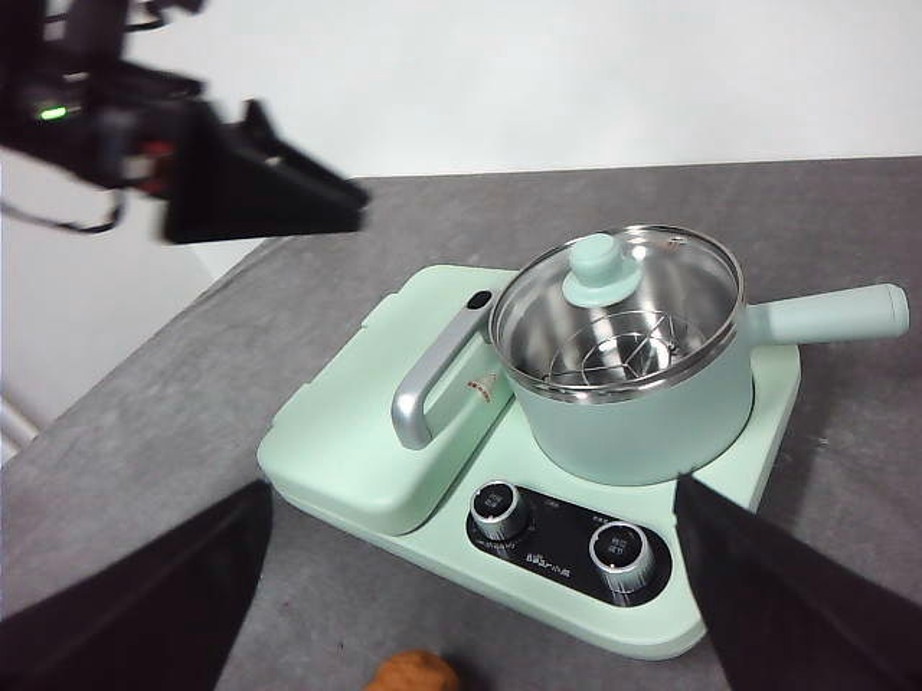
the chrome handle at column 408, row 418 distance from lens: 17.3 inches
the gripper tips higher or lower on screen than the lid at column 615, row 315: lower
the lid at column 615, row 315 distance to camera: 16.0 inches
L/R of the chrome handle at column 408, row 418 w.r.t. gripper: left
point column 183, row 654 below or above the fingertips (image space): below
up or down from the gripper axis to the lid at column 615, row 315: down
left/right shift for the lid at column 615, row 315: right by 3.5 inches
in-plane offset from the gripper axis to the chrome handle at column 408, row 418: left by 1.7 inches, down by 5.3 inches
